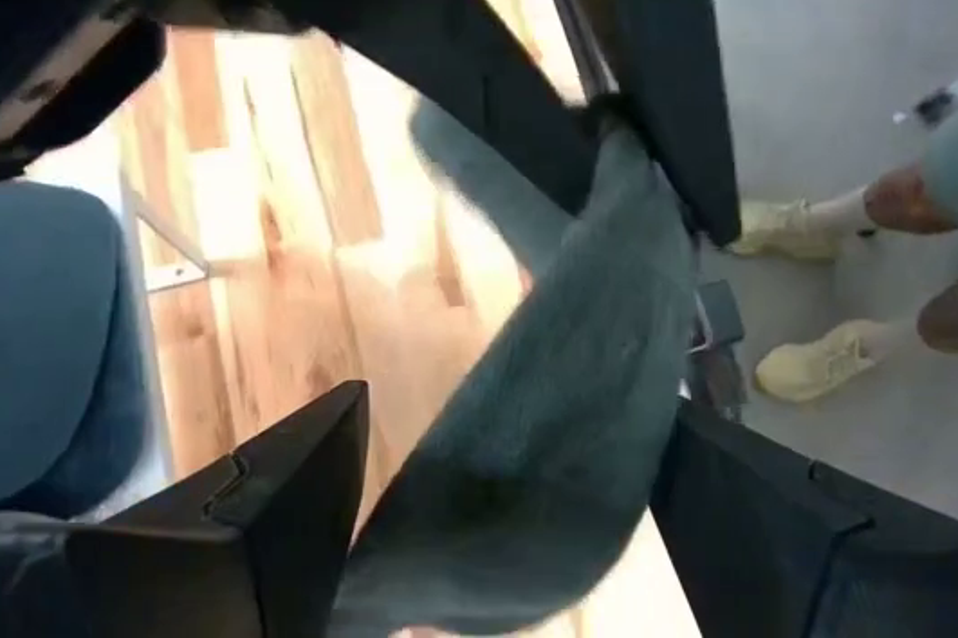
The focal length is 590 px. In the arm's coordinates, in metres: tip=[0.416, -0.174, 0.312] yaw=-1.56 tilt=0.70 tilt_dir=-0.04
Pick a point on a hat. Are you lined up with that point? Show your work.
Hat: at (571, 386)
Where the gripper would land if it went straight down: (503, 420)
Gap right in the image ~ 0.004 m
Gap up in the image ~ -0.002 m
Image right, in the arm's axes = (cos(yaw), sin(yaw)) = (cos(-1.56), sin(-1.56)) = (0.011, -1.000)
Image up, in the arm's axes = (-sin(yaw), cos(yaw)) = (1.000, 0.011)
Move = gap right * image right + gap up * image up = 0.004 * (0.011, -1.000) + (-0.002) * (1.000, 0.011) = (-0.002, -0.004) m
Target = tip + move = (0.416, -0.174) + (-0.002, -0.004) = (0.414, -0.178) m
Distance to move = sqrt((-0.002)**2 + (-0.004)**2) = 0.004 m
Lined up (within 0.02 m)? 0.004 < 0.02, so yes
